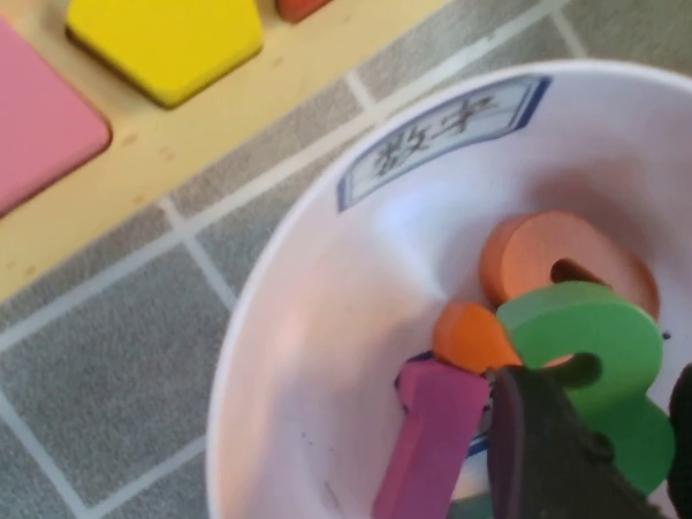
Input: What is the depth value of the pink bowl near (282, 335)?
Output: 13.7 cm
Input: how far between the spot at (690, 158) and the pink bowl near (282, 335)
Output: 8.1 cm
Input: If I'm looking through this camera, how far away is the spot at (418, 467)?
Output: 13.6 cm
Input: Camera distance of the spot at (363, 340)?
Output: 14.4 cm
Input: Depth estimate for the spot at (312, 300), please.
Output: 14.0 cm
Input: Determine whether the spot at (10, 471) is positioned at a distance of less than 10 cm from the camera.
Output: no
